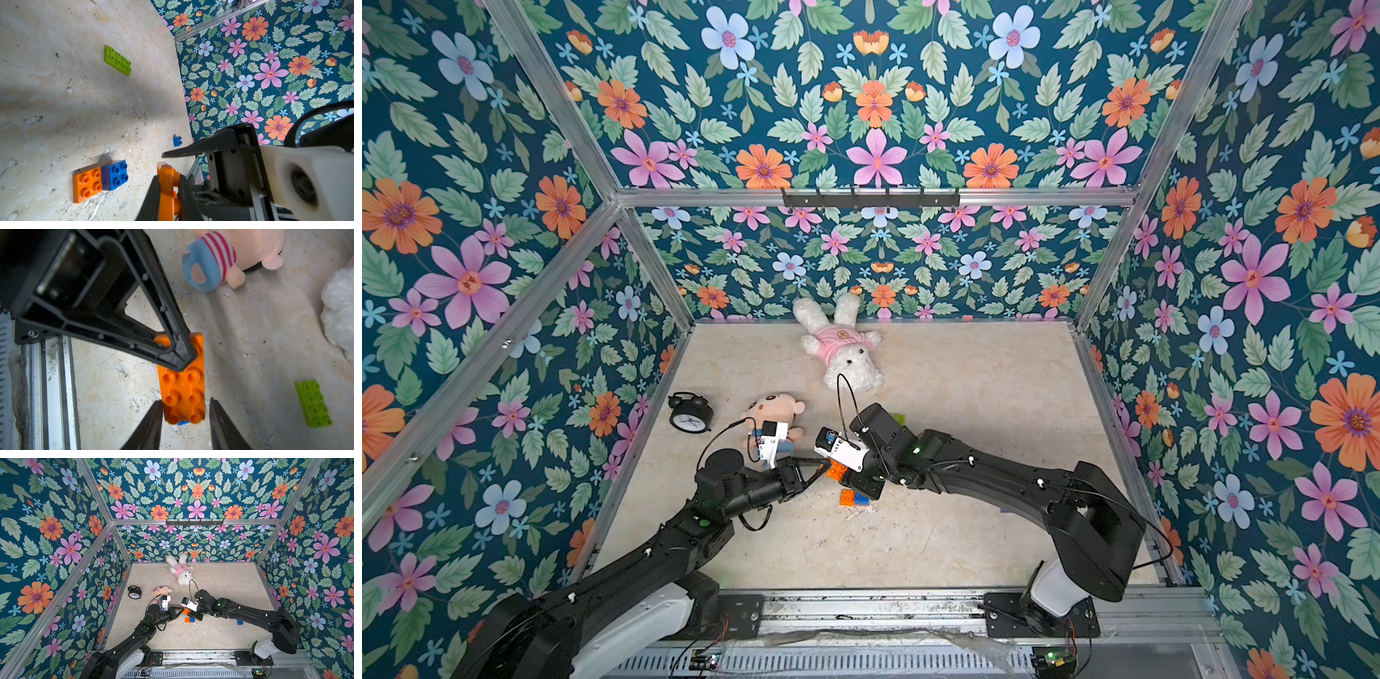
State the gripper-frame displacement from the fingertips to the orange brick seen at (182,388). Roughly is fine.

Right by 0 cm; up by 3 cm; back by 1 cm.

